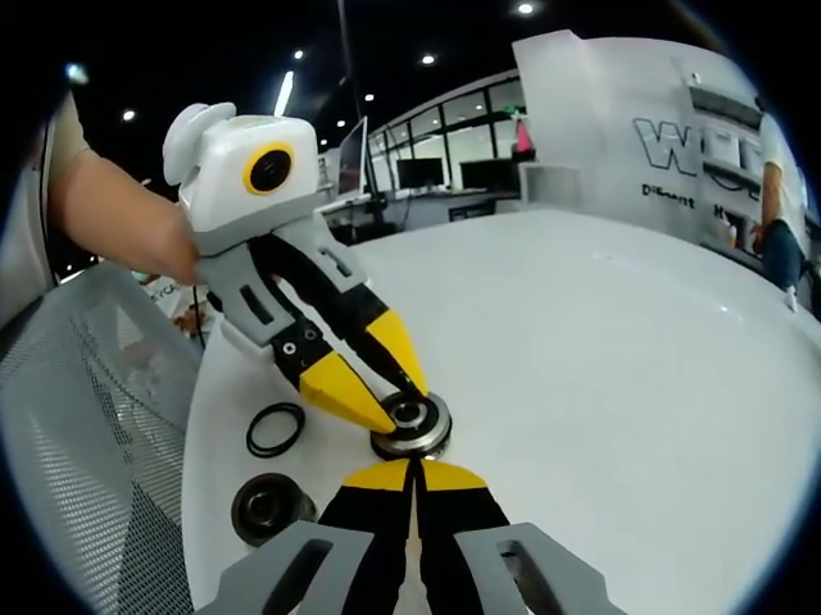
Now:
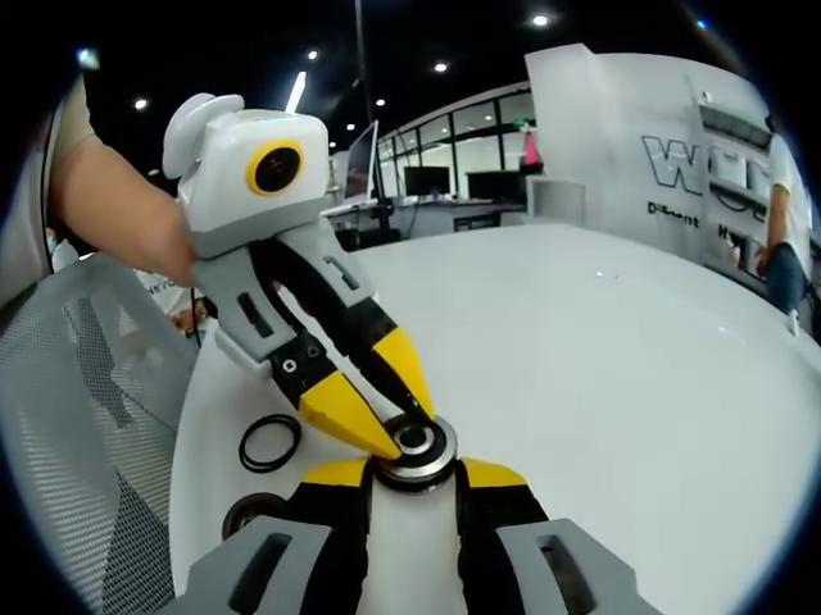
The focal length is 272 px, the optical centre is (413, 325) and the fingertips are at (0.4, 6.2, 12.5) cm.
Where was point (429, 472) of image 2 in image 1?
[422, 444]
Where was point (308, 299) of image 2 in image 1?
[305, 288]
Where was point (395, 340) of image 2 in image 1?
[387, 321]
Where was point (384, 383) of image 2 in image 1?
[377, 362]
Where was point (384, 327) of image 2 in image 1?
[376, 310]
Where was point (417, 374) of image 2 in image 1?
[409, 353]
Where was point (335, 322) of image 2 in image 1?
[330, 307]
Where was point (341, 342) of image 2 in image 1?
[337, 327]
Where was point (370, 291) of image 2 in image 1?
[362, 277]
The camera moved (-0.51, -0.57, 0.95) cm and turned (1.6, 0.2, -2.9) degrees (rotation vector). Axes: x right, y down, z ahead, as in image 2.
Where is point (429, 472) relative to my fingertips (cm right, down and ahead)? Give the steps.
In image 1: (422, 444)
Lens distortion: too large to triangulate
Estimated depth ≈ 10.8 cm
Right of the camera ≈ 0.7 cm
Down from the camera ≈ 6.6 cm
From the fingertips = (right, down, depth) - fingertips = (0.7, 6.6, 10.8) - (0.4, 6.2, 12.5) = (0.3, 0.4, -1.7) cm
Between the fingers? yes
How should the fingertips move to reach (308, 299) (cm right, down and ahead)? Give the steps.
In image 1: (305, 288)
Lens distortion: small
With the camera's turn undone = (305, 288) rotated by (-1.6, -0.2, 2.9) degrees = (306, 290)
Disparity in y = 290 - 299 = -9 px, too small to triangulate
Estimated depth ≈ 14.5 cm
Right of the camera ≈ -5.9 cm
Down from the camera ≈ -1.5 cm
From the fingertips = (right, down, depth) - fingertips = (-5.9, -1.5, 14.5) - (0.4, 6.2, 12.5) = (-6.3, -7.7, 2.0) cm
Between the fingers? no
